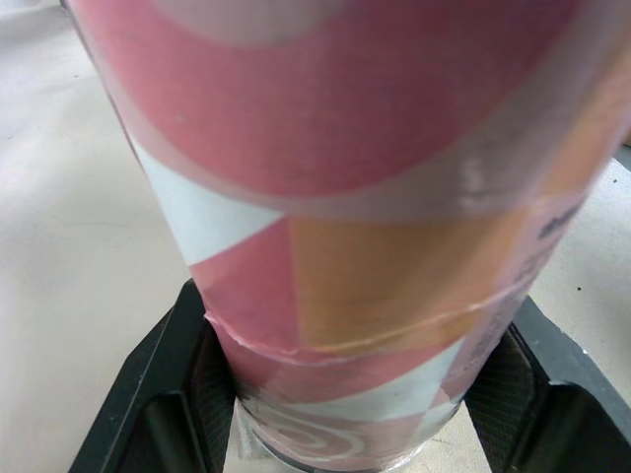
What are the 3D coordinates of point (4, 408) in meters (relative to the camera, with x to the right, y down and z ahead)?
(-0.079, 0.044, 0.096)

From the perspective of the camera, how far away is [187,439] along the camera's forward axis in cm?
6.1

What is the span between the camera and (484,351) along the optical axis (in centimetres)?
6.3

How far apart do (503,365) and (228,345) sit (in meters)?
0.047

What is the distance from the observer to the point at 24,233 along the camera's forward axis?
141mm

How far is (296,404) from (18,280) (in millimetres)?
115

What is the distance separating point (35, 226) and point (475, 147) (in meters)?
0.161

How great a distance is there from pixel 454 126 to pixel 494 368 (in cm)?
4.8

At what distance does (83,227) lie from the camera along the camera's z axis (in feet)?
0.466

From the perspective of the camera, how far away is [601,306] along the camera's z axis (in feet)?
0.387

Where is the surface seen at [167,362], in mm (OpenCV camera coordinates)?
(-24, 20, 61)

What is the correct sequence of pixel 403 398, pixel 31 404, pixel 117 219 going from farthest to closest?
pixel 117 219 → pixel 31 404 → pixel 403 398

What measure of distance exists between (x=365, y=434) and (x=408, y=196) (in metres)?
0.044

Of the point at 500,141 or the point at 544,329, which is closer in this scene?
the point at 500,141

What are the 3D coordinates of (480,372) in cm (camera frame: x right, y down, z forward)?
(3.0, 2.5, 7.0)

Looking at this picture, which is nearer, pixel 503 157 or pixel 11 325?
pixel 503 157

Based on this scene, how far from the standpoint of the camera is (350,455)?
7.1 cm

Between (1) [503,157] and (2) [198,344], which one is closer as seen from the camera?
(1) [503,157]

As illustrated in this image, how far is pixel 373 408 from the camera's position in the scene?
5.9 centimetres

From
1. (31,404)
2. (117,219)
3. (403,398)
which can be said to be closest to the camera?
(403,398)

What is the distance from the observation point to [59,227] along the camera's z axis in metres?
0.143

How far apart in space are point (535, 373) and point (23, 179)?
0.196 metres

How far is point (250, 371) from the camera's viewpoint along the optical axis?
62 mm
